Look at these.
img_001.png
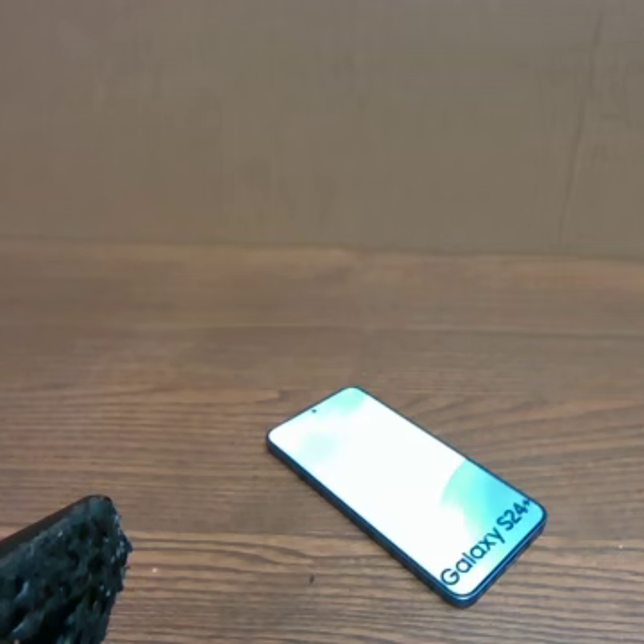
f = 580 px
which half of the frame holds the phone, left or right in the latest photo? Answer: right
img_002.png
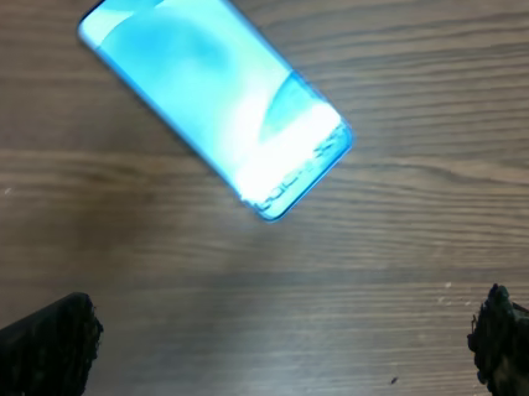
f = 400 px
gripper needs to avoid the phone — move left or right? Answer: right
